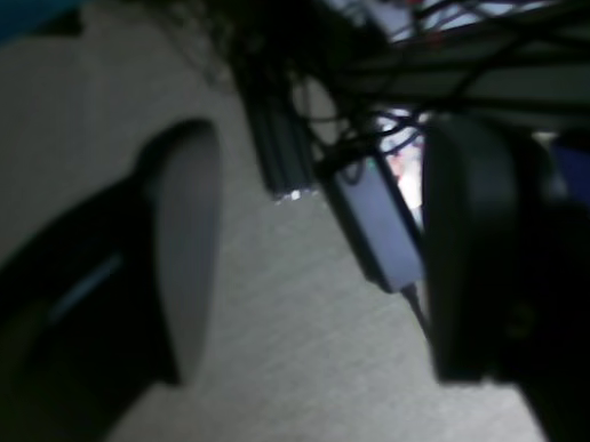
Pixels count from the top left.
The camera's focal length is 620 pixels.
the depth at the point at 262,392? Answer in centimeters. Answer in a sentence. Measured from the camera, the point at 262,392 is 98.9 cm away.
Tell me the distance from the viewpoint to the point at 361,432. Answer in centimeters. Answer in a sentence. In this image, the depth of the point at 361,432 is roughly 102.2 cm.
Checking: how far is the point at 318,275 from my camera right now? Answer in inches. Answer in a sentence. The distance from the camera to the point at 318,275 is 37.7 in.
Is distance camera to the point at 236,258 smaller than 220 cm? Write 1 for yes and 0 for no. 1
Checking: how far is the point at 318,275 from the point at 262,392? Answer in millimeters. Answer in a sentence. The Euclidean distance from the point at 318,275 to the point at 262,392 measures 208 mm.
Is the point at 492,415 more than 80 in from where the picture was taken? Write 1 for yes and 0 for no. 0
